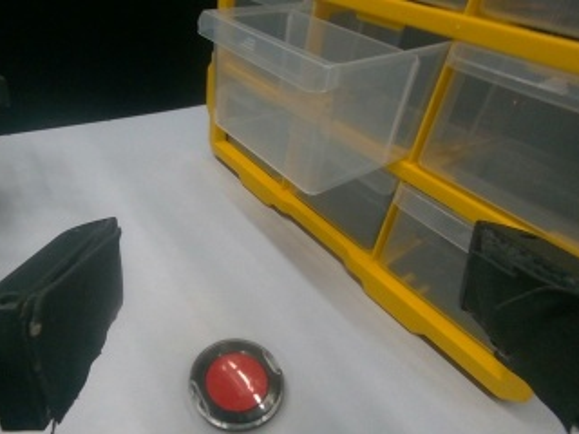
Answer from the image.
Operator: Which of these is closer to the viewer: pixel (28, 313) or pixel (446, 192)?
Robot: The closer one is pixel (28, 313).
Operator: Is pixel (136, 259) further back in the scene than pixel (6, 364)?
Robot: yes
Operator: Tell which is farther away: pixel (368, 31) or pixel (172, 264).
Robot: Probably pixel (172, 264).
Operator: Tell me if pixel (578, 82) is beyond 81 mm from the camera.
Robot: yes
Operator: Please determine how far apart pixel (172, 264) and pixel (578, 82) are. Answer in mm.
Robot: About 292 mm.
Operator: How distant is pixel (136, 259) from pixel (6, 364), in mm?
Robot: roughly 289 mm
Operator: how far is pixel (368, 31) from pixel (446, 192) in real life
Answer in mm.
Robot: Around 126 mm.
